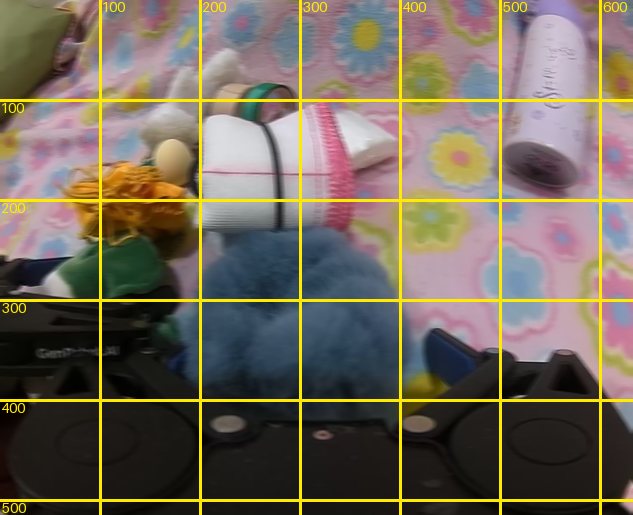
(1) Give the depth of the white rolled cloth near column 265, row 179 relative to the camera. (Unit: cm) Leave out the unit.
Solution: 15.0
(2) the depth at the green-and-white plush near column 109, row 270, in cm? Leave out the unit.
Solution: 13.7
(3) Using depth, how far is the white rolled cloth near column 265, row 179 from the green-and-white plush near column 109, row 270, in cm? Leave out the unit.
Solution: 9.0
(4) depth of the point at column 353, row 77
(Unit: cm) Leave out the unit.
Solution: 25.6
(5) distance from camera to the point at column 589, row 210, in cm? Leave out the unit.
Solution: 17.6
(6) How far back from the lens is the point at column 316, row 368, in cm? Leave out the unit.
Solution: 9.6
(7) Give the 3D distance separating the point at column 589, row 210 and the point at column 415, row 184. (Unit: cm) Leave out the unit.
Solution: 14.0
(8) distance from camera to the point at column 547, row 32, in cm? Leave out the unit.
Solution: 16.3
